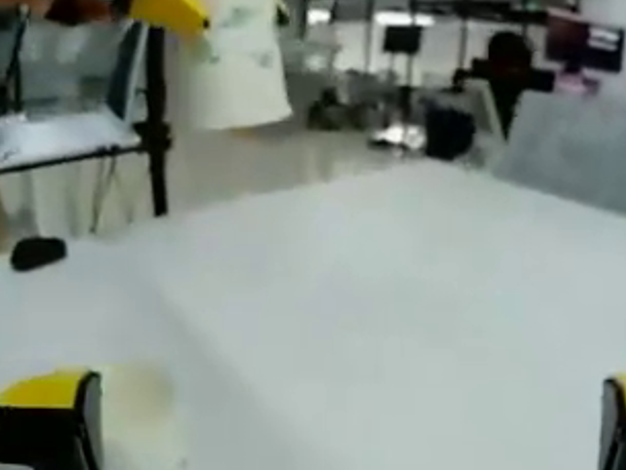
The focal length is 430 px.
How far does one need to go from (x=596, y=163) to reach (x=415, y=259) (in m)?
0.655

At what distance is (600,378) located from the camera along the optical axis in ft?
1.242

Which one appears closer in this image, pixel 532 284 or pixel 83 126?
pixel 532 284

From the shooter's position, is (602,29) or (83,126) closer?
(83,126)

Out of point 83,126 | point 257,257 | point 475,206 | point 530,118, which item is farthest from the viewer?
point 530,118

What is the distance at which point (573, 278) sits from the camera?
23.35 inches

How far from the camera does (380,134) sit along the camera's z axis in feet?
17.822

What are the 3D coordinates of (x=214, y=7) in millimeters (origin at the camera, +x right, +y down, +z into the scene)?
(-49, -106, 182)

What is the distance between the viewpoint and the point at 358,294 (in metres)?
0.557

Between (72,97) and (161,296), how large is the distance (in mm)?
6768

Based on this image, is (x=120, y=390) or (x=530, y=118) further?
(x=530, y=118)

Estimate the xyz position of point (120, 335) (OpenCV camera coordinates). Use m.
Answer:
(-0.215, 0.116, 0.444)

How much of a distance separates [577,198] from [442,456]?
91.0 centimetres

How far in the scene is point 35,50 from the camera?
5.231 m

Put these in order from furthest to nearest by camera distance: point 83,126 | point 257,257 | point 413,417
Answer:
point 83,126, point 257,257, point 413,417

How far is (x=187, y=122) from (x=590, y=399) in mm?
436

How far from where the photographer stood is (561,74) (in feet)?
8.365

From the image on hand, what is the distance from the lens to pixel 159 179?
882mm

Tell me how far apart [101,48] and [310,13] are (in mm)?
3342

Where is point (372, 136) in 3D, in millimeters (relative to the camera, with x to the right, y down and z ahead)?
(763, -1264, 5459)

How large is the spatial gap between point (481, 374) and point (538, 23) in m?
5.831

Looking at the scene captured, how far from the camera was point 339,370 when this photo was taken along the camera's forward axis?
1.378 feet

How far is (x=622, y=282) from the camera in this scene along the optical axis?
57.1cm
